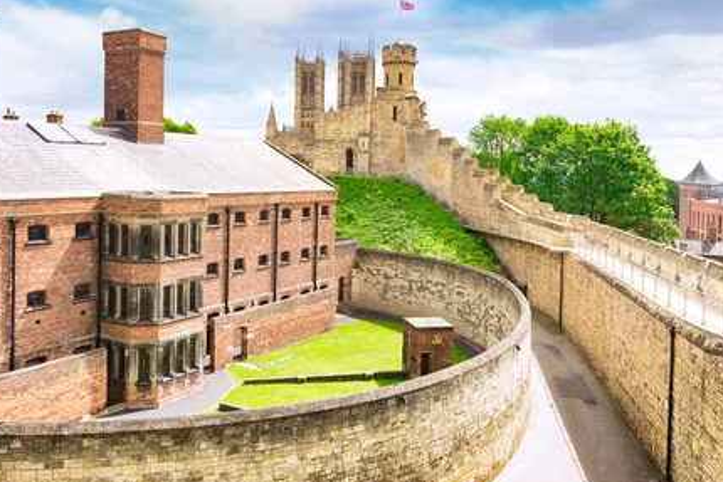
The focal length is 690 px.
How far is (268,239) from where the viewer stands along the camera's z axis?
31284 mm

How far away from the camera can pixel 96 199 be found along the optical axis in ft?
74.5

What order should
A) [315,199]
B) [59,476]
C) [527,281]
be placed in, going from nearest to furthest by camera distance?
[59,476], [315,199], [527,281]

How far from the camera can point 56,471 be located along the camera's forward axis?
11.8 metres

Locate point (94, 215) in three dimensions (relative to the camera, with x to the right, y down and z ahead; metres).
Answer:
(-8.94, -0.84, 22.75)

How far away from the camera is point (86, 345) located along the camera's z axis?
895 inches

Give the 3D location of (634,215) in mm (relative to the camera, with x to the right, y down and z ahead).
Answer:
(19086, -1791, 49878)

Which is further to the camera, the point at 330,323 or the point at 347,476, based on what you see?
the point at 330,323

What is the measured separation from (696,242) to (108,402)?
5556cm

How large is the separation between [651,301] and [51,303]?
1832 cm

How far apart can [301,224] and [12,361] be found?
1589cm

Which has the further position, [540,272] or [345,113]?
[345,113]

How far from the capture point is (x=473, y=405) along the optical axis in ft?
56.3

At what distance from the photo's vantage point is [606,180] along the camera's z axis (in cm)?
5008

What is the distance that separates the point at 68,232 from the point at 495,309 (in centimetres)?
1768

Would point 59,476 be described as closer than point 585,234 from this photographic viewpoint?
Yes

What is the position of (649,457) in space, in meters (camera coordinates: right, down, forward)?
(7.99, 6.02, 19.97)

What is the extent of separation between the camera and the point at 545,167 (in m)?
52.7

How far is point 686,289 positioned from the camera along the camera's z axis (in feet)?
62.4

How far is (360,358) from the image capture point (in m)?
29.4

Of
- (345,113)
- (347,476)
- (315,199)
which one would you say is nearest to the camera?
(347,476)

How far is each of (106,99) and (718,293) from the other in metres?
24.8

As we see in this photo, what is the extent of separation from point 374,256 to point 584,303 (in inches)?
498
